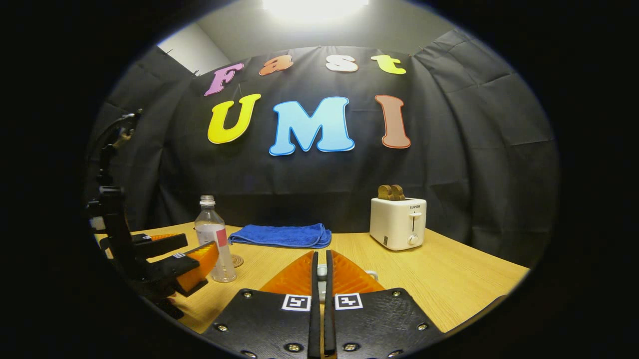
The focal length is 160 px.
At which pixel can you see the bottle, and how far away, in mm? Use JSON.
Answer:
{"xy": [215, 237], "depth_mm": 221}

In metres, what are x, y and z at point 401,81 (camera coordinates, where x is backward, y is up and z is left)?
(-0.651, 0.669, -0.467)

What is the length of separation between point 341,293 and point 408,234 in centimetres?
39.8

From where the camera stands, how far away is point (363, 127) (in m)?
0.645

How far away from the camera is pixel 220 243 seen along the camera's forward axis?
8.97 inches

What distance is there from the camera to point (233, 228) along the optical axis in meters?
0.650

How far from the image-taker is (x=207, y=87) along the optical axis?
0.696 meters

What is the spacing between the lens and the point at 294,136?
65.6 cm

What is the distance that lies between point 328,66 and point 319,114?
42.6 centimetres

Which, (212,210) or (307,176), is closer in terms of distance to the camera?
(212,210)

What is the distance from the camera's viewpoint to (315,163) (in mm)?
645

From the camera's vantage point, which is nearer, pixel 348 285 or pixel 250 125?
pixel 348 285

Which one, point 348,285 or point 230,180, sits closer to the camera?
point 348,285

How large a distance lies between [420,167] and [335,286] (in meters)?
0.727

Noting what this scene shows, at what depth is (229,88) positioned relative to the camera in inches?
27.43

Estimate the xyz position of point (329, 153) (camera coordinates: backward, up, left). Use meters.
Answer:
(-0.644, 0.138, -0.036)

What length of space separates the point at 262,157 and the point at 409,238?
25.75 inches

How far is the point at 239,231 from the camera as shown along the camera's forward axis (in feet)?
1.679
